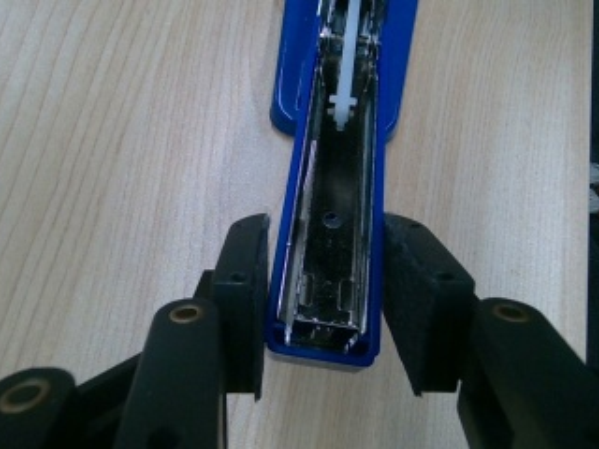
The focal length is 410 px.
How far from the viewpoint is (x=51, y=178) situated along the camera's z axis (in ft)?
0.494

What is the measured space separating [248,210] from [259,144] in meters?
0.027

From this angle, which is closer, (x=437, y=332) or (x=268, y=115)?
(x=437, y=332)

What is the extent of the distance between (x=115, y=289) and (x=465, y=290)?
0.119 m

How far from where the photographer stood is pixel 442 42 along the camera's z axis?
17.3 cm

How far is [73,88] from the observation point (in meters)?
0.160

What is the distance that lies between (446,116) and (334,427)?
0.124 m

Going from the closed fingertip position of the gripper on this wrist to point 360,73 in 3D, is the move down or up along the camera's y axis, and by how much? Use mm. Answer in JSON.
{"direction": "up", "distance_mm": 48}

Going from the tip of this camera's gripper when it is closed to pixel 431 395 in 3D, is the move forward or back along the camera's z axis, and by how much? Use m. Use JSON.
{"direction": "forward", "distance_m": 0.027}

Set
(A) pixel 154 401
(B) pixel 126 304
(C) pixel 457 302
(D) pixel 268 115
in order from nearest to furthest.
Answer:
1. (A) pixel 154 401
2. (C) pixel 457 302
3. (B) pixel 126 304
4. (D) pixel 268 115

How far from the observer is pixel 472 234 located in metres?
0.154

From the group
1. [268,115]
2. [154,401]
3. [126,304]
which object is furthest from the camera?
[268,115]

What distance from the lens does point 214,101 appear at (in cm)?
16.2

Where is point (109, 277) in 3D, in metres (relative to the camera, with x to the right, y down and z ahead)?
(-0.069, 0.019, 0.143)

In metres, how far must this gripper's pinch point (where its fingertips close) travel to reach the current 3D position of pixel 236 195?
0.053

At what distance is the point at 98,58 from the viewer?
0.164 meters

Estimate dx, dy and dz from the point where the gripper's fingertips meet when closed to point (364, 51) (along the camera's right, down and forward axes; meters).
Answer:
(0.013, -0.056, 0.004)

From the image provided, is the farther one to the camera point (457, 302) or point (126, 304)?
point (126, 304)

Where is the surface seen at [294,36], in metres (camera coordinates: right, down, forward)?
(-0.002, -0.071, 0.152)

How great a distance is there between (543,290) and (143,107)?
0.549 ft

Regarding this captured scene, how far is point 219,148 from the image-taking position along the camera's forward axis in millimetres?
157

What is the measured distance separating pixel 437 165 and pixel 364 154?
0.072 metres

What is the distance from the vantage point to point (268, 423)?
13.5cm

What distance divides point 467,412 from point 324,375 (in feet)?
0.242

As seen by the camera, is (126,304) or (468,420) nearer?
(468,420)

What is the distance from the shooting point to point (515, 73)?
0.171m

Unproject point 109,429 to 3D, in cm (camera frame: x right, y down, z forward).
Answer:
(-2.9, 3.2, 6.1)
